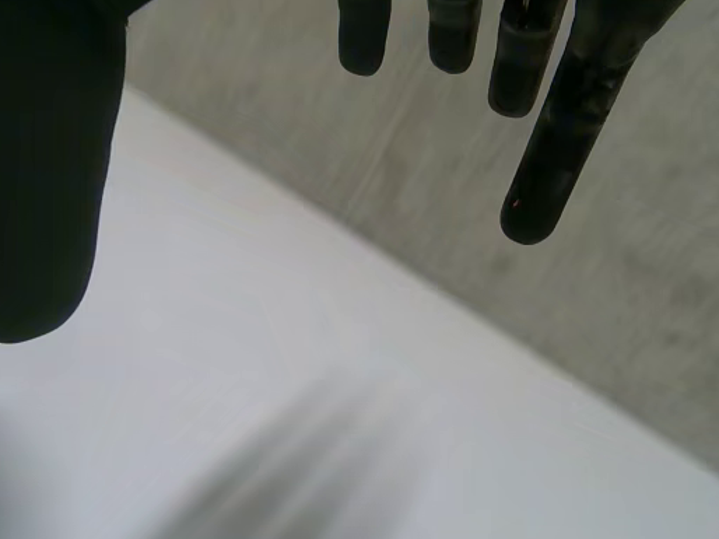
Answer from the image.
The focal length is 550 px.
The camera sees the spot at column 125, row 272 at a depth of 42.0 centimeters.
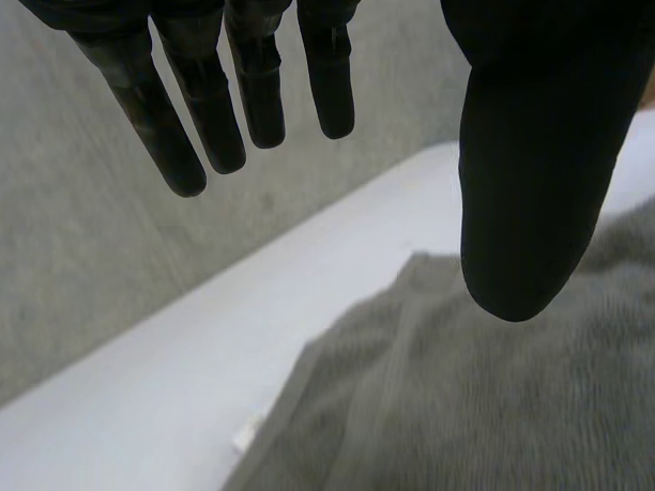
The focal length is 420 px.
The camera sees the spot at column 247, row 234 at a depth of 77.6 centimeters.
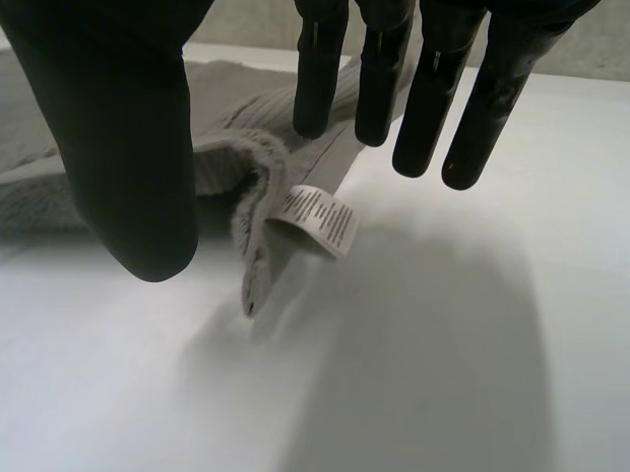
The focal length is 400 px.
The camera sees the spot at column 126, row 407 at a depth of 11.2 centimeters.
